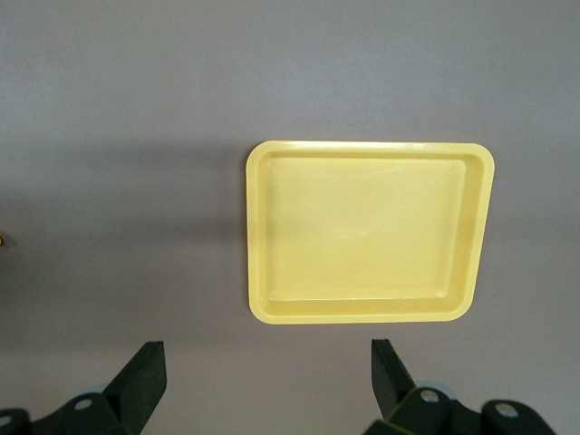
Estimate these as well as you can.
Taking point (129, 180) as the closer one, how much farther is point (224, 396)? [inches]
4 in
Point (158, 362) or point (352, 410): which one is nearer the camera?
Point (158, 362)
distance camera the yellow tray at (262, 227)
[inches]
19 in
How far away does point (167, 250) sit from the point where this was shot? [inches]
20 in
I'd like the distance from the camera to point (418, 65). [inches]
18 in
